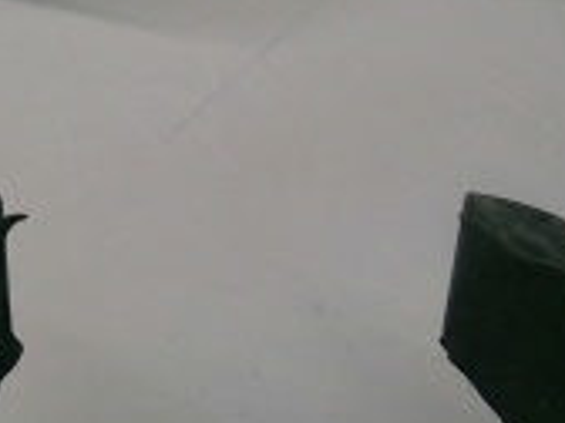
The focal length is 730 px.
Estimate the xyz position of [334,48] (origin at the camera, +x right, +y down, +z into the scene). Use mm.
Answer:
(18, -58, 268)

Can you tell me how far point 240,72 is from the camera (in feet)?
0.855

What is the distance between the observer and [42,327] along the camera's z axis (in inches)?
6.87

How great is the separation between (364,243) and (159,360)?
0.202ft

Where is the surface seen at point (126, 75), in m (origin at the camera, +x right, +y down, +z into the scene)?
(-0.058, -0.050, 0.264)

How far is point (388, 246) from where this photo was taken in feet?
0.629

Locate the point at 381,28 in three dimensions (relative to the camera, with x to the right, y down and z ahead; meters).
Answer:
(0.035, -0.067, 0.277)

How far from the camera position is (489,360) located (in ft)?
0.313

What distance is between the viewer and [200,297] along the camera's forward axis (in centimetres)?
18.1

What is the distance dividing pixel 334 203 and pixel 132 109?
0.276 feet

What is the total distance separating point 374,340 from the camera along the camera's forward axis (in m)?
0.169

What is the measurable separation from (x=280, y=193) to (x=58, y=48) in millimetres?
129

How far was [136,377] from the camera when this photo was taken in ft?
0.535

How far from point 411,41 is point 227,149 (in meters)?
0.085

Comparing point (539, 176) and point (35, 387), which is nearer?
point (35, 387)

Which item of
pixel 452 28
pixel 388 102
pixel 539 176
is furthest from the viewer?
pixel 452 28

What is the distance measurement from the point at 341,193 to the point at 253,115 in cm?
4.8

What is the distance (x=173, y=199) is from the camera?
209mm

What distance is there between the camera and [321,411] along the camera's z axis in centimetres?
15.6

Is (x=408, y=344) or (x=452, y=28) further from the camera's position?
(x=452, y=28)

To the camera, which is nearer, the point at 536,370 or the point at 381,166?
the point at 536,370

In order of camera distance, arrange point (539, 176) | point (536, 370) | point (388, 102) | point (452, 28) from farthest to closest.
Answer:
point (452, 28) → point (388, 102) → point (539, 176) → point (536, 370)

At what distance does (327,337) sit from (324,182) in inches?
2.20
